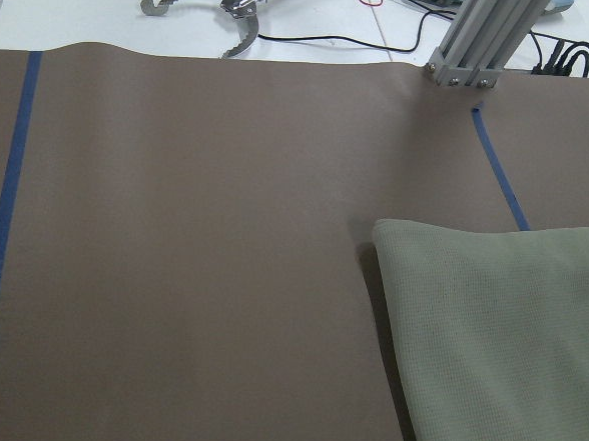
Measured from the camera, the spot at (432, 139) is 42.9 cm away.
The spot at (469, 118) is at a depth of 45.2 cm.
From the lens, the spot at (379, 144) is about 41.3 cm away.
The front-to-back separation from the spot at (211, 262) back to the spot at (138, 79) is 7.4 cm.
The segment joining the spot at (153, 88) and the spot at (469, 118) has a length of 29.5 cm.
